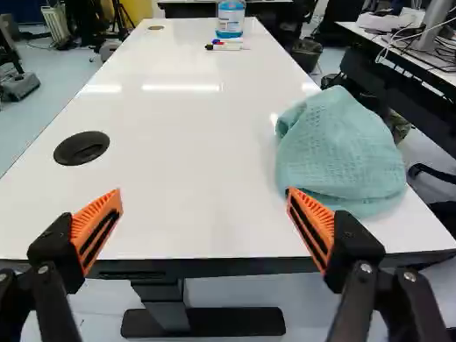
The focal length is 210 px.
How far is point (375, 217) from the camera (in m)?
0.26
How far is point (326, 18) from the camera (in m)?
2.98
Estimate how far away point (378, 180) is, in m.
0.26
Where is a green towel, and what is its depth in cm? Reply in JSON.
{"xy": [338, 153], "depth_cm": 26.3}
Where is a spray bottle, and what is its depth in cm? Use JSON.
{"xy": [231, 6], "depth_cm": 76.5}
